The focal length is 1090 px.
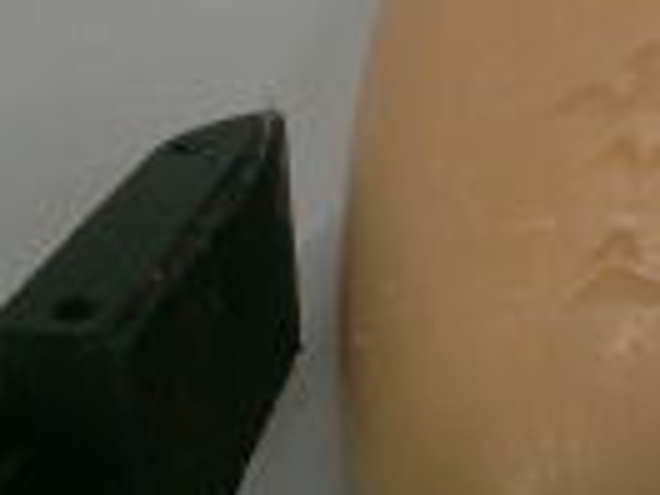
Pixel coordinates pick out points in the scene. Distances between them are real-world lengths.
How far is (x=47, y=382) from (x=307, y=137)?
58 millimetres

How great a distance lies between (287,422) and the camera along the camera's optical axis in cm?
10.5

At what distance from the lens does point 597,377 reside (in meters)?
0.084

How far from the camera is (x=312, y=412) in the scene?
104 mm

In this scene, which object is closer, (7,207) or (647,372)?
(647,372)

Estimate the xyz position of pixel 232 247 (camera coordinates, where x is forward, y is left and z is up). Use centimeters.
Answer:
(8.3, 0.7, 0.0)

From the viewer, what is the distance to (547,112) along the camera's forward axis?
93 millimetres

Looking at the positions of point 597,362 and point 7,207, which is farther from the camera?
point 7,207

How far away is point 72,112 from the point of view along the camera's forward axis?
5.06 inches

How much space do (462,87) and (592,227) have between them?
0.018 m

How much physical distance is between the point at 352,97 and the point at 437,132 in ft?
0.090

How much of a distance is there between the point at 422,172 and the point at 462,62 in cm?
1.1

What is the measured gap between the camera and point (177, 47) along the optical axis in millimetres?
128

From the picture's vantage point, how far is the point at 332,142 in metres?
0.121

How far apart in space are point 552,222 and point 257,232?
0.078ft

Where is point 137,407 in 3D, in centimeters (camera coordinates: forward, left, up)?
(7.1, 1.1, -0.9)

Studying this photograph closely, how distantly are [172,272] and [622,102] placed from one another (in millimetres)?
41

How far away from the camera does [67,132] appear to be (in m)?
0.128

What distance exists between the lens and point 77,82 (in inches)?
5.10

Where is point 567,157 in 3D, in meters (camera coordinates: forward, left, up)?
(0.091, -0.020, 0.008)
